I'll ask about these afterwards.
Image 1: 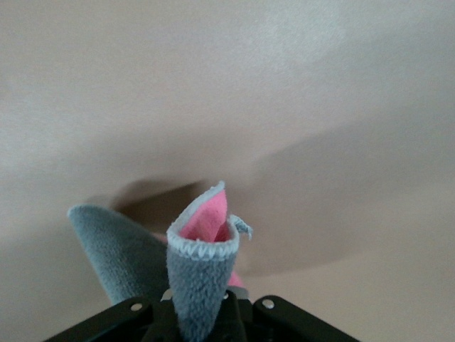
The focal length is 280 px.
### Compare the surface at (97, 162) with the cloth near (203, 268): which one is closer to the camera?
cloth near (203, 268)

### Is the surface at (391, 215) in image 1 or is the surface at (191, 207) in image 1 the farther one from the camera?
surface at (391, 215) in image 1

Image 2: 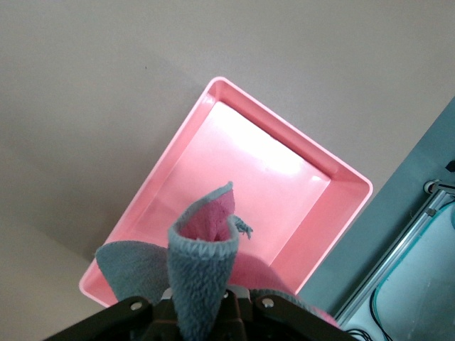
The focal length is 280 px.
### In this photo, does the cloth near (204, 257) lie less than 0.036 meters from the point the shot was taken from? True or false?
false

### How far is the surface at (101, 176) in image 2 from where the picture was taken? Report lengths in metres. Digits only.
0.427

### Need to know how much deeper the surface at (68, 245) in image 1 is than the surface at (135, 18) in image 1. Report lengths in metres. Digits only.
0.047

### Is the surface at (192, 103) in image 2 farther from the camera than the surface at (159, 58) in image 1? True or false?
true

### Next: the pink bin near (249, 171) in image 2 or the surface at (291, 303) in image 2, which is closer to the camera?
surface at (291, 303) in image 2

